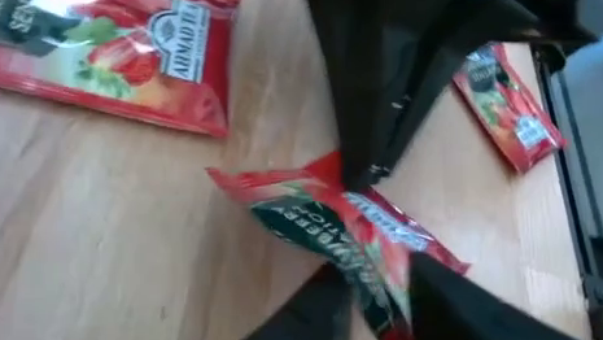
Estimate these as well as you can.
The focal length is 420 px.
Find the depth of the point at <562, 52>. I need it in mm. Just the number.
296
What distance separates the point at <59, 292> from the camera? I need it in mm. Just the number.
98
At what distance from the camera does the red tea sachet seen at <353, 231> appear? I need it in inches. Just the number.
4.0
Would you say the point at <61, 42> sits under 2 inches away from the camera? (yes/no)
No
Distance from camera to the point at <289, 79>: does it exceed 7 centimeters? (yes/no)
Yes
